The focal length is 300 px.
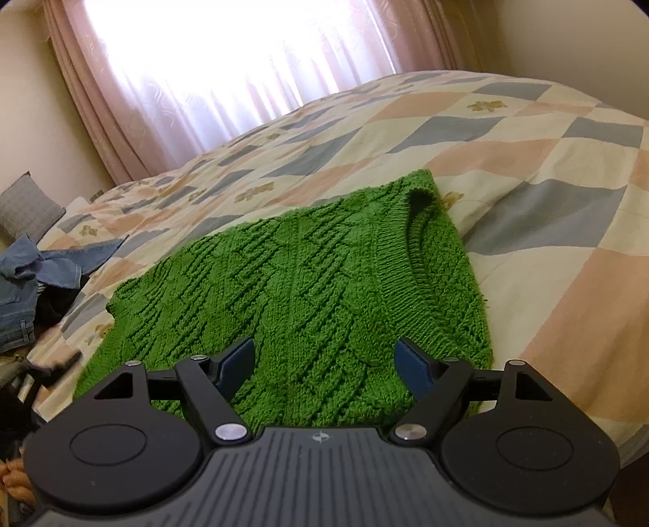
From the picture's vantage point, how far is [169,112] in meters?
1.69

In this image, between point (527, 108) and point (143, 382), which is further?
point (527, 108)

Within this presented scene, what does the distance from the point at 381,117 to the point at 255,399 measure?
55.3 centimetres

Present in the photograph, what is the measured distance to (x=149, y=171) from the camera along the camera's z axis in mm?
1928

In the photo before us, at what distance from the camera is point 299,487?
0.04 metres

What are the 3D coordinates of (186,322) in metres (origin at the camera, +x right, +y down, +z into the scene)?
(-0.128, 0.048, 0.261)

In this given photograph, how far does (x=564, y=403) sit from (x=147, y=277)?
0.43m

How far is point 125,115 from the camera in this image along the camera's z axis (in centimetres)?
162.9

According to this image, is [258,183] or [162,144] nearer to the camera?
[258,183]

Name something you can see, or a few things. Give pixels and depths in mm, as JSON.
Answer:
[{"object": "bed", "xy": [547, 170], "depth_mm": 257}, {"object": "sweater", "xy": [300, 292], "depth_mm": 234}]

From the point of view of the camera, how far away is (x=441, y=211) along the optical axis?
0.823 feet

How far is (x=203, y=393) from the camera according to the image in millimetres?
69

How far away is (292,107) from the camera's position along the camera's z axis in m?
1.78

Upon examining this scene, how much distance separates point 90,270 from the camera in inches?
27.03

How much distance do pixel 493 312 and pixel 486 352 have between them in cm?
3.2

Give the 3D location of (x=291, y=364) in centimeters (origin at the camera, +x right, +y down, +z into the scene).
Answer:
(-1.9, 5.8, 18.2)

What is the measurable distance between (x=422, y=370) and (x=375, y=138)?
0.49 meters

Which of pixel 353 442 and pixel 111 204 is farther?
pixel 111 204
